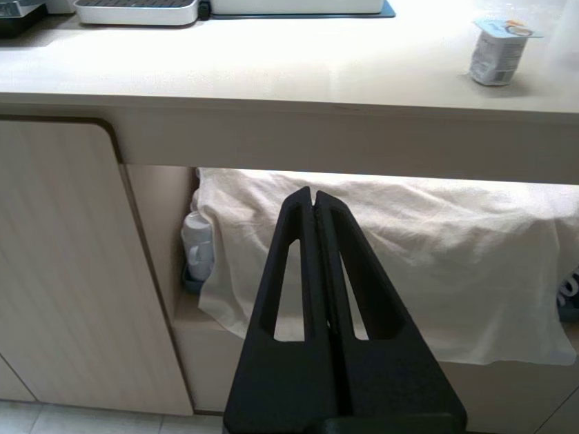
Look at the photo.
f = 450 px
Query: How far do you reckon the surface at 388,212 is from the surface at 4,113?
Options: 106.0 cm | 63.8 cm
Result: 63.8 cm
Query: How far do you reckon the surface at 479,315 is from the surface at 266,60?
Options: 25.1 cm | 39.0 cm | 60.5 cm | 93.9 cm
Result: 60.5 cm
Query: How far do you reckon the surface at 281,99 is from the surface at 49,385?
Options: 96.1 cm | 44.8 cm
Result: 96.1 cm
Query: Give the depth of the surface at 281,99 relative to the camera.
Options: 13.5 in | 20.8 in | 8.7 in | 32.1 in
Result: 20.8 in
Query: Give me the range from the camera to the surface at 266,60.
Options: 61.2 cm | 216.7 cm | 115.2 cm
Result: 61.2 cm
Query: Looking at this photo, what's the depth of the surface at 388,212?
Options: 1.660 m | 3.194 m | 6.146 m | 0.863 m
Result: 0.863 m
